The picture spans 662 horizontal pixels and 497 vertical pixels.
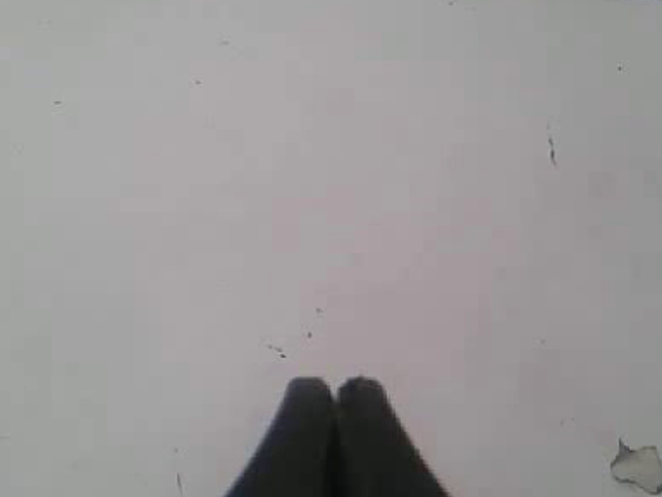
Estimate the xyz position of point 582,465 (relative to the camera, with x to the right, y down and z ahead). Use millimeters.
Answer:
(89, 77, 306)

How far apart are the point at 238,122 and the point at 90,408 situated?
0.665 ft

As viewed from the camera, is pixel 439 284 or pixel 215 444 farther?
pixel 439 284

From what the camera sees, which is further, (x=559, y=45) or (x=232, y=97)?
(x=559, y=45)

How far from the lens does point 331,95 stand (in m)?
0.49

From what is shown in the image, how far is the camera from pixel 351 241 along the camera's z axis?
0.39m

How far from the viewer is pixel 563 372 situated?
0.34m

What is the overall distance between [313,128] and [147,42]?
130mm

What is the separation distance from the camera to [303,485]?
8.8 cm

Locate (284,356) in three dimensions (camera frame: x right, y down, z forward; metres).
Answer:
(-0.018, 0.042, 0.326)

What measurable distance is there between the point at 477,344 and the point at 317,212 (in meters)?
0.10

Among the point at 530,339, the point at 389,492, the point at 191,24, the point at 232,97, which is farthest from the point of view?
the point at 191,24

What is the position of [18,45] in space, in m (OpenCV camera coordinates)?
(-0.181, -0.118, 0.487)

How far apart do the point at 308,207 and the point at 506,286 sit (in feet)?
0.33

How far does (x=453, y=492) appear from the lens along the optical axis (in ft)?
0.95

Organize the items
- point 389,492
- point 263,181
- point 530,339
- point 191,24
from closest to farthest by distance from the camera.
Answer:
1. point 389,492
2. point 530,339
3. point 263,181
4. point 191,24

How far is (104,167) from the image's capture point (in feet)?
1.33

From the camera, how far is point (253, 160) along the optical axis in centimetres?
42.6

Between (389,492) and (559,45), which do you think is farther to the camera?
(559,45)

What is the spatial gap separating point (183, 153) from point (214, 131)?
0.03 meters

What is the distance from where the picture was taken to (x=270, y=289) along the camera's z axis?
35.4 centimetres

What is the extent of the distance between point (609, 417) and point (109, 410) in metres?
0.18

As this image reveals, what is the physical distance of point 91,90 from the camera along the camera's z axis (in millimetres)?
459
